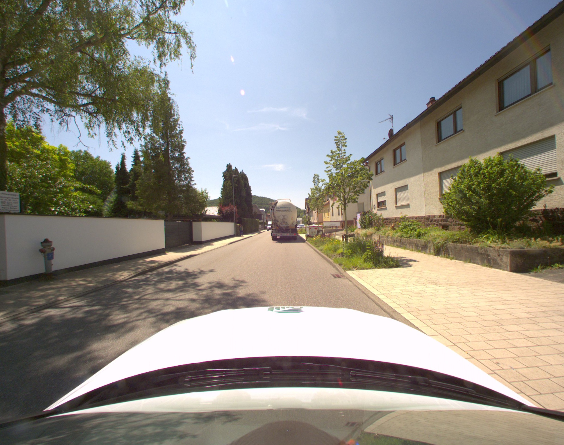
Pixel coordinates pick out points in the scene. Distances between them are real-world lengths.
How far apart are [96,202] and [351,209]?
105ft

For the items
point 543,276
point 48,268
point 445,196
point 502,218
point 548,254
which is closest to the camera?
point 543,276

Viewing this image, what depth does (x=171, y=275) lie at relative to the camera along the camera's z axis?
23.5 feet

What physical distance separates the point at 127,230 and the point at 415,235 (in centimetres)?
1270

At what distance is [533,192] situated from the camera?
20.5 feet

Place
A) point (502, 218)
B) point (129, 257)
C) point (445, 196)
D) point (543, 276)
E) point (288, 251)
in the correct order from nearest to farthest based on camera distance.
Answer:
point (543, 276)
point (502, 218)
point (445, 196)
point (129, 257)
point (288, 251)

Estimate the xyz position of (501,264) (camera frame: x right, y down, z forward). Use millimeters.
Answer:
(5739, 1088, 5705)

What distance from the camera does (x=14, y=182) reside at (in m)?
6.91

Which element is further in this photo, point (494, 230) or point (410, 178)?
point (410, 178)

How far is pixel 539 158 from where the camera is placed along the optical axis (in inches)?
287

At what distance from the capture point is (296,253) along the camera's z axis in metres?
11.5

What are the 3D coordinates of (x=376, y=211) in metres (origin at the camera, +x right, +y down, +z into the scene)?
(8.66, -0.98, 20.14)

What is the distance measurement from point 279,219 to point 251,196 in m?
30.3

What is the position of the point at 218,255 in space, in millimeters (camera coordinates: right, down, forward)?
(-3391, 1748, 11648)

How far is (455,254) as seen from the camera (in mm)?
7269

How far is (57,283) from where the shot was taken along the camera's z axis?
5.79m

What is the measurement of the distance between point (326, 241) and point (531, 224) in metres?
8.61

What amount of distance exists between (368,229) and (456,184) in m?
8.99

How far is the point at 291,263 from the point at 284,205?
11.1m

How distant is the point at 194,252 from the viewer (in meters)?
12.7

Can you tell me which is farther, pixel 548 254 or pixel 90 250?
pixel 90 250

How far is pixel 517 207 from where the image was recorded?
6482 millimetres

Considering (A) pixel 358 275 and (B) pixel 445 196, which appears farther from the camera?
(B) pixel 445 196
